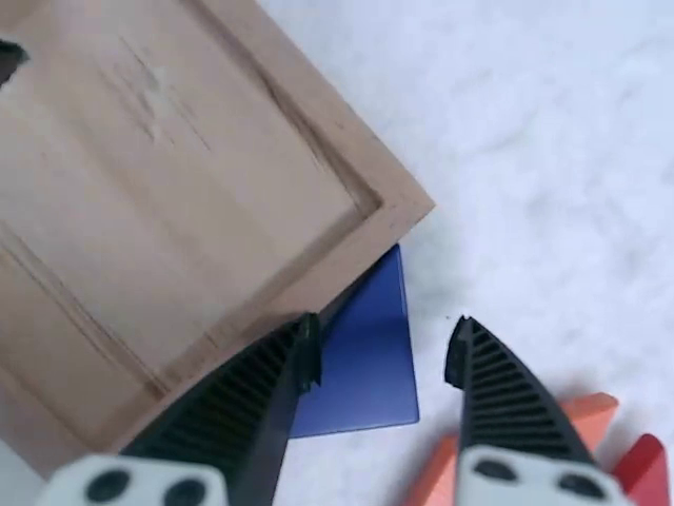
Question: In terms of distance to the camera, which is greater: pixel (x=515, y=287) or pixel (x=185, y=467)?
Answer: Pixel (x=515, y=287).

Question: How far into the scene is pixel (x=349, y=303), counting from the camera?
Answer: About 12.1 centimeters.

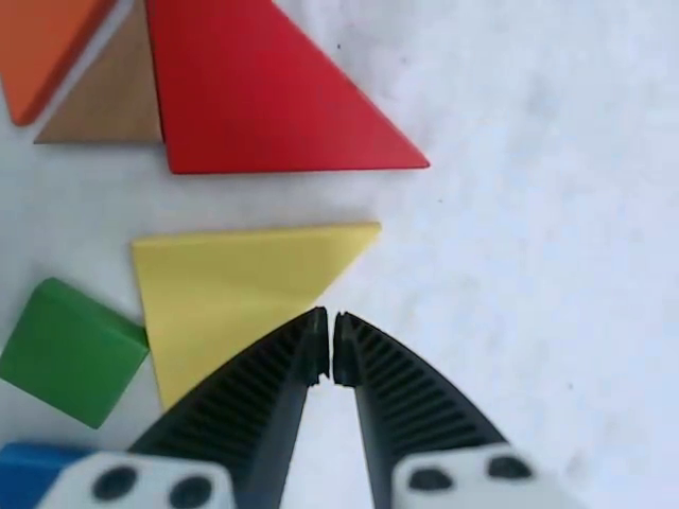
Question: In terms of distance to the camera, which is greater: pixel (x=135, y=432) or pixel (x=329, y=244)?
Answer: Pixel (x=135, y=432).

Question: How far into the scene is pixel (x=111, y=484), counting from the camera?
Answer: About 7.3 centimeters.

